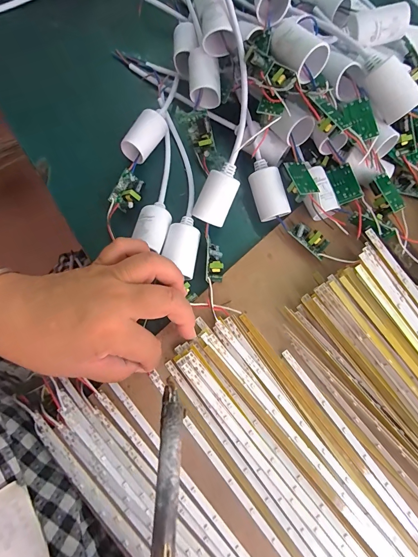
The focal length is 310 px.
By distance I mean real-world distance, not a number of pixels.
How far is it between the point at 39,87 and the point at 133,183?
0.830 ft

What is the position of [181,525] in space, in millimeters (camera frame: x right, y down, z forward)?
(-20, 182, 234)

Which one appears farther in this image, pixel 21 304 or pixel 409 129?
pixel 409 129

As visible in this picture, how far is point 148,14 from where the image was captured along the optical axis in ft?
1.069

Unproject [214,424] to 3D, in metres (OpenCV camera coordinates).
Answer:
(0.005, 0.114, 0.247)

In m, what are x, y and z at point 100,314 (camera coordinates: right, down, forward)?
(-0.068, 0.022, 0.194)

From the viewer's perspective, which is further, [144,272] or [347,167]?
[347,167]

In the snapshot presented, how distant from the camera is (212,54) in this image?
25.9 centimetres

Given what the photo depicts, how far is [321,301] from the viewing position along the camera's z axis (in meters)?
0.259

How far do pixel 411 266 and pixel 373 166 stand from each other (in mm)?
93

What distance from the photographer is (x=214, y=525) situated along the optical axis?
0.235 metres

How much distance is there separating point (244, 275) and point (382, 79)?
18.9 cm

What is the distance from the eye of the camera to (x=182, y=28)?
0.289 meters

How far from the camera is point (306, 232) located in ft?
0.897

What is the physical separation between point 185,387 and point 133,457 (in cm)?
6.4

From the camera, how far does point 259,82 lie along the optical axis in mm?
240

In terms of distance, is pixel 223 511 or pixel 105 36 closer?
pixel 223 511

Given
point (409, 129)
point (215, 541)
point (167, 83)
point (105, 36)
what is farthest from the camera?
point (105, 36)

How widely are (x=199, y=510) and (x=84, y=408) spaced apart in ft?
0.381

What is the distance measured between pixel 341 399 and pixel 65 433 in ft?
0.718

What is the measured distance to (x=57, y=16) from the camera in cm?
34.7

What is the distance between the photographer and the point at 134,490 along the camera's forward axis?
0.777ft

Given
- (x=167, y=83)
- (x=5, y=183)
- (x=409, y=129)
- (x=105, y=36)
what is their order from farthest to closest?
(x=5, y=183) → (x=105, y=36) → (x=167, y=83) → (x=409, y=129)
